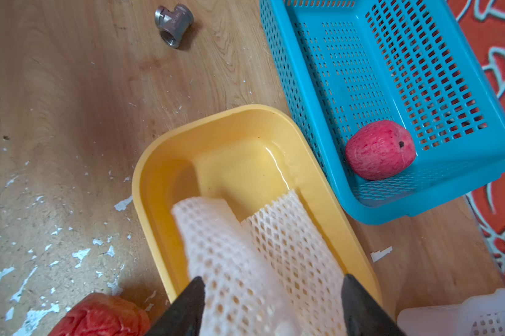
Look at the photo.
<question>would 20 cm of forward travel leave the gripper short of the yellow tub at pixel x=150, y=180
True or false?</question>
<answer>false</answer>
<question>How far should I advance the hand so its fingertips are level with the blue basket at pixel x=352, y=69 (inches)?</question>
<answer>~12.8 in</answer>
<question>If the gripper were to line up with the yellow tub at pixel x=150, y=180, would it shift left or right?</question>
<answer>left</answer>
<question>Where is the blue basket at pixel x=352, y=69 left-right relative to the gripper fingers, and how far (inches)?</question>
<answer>5.2 in right</answer>
